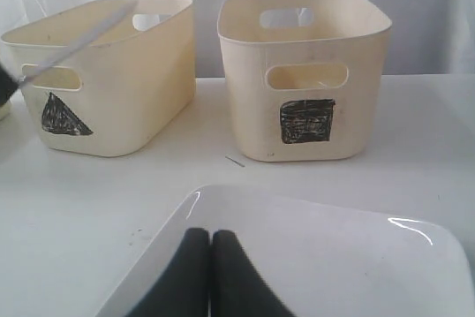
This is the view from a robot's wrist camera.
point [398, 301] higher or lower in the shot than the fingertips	lower
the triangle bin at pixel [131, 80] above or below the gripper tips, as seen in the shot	above
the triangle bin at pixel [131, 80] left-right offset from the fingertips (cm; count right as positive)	-8.1
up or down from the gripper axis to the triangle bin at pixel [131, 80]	down
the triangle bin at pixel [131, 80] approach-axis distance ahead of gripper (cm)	37.4
